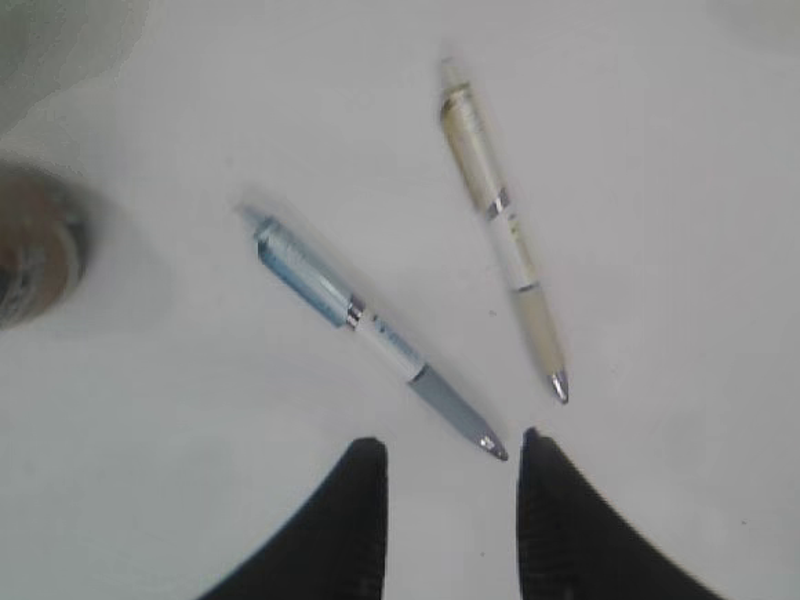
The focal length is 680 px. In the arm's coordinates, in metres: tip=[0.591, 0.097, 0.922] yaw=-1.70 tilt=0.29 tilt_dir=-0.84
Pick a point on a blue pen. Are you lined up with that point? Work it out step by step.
Blue pen: pixel (373, 333)
Spot straight below the gripper: (376, 330)
Gap right in the picture ≈ -0.002 m
Gap up in the picture ≈ -0.001 m
Picture right, in the arm's axes = (cos(yaw), sin(yaw)) = (cos(-1.70), sin(-1.70)) = (-0.129, -0.992)
Picture up, in the arm's axes = (-sin(yaw), cos(yaw)) = (0.992, -0.129)
Move = gap right × picture right + gap up × picture up = -0.002 × (-0.129, -0.992) + (-0.001) × (0.992, -0.129) = (-0.001, 0.002) m
New position = tip + move = (0.591, 0.097) + (-0.001, 0.002) = (0.590, 0.099) m
Length of the move = √((-0.001)² + 0.002²) = 0.002 m
Lined up (within 0.02 m)? 0.002 < 0.02, so yes
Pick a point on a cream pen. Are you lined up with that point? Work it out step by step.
Cream pen: pixel (501, 229)
Spot straight below the gripper: (376, 330)
Gap right in the picture ≈ 0.050 m
Gap up in the picture ≈ 0.040 m
Picture right, in the arm's axes = (cos(yaw), sin(yaw)) = (cos(-1.70), sin(-1.70)) = (-0.129, -0.992)
Picture up, in the arm's axes = (-sin(yaw), cos(yaw)) = (0.992, -0.129)
Move = gap right × picture right + gap up × picture up = 0.050 × (-0.129, -0.992) + 0.040 × (0.992, -0.129) = (0.033, -0.055) m
New position = tip + move = (0.591, 0.097) + (0.033, -0.055) = (0.624, 0.042) m
Length of the move = √(0.033² + (-0.055)²) = 0.064 m
Lined up (within 0.02 m)? 0.064 ≥ 0.02, so no
